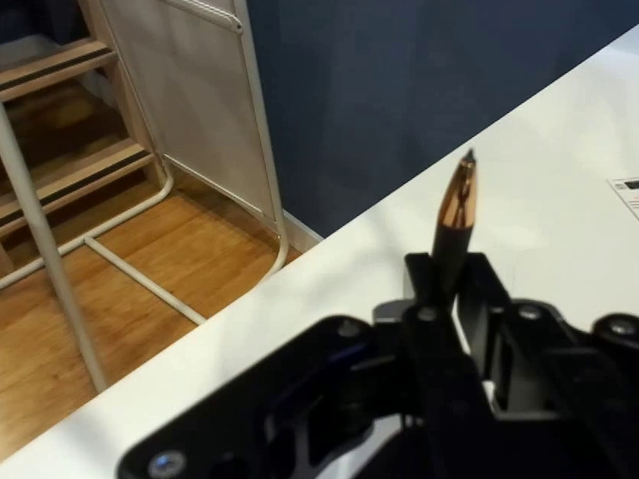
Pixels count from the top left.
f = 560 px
dist the spot at 252,217 to the pen at 456,205	127.1 cm
dist the spot at 76,217 to the spot at 307,179	60.1 cm
dist the spot at 512,102 to the spot at 520,177	42.5 cm
dist the spot at 79,386 to the spot at 120,153	60.3 cm
farthest of the pen at 456,205 and the spot at 307,179	the spot at 307,179
camera range gap the spot at 120,153 over the spot at 512,102	67.9 cm
the spot at 520,177 vs the spot at 79,386 closest	the spot at 520,177
the spot at 76,217 range from camera	138.6 cm
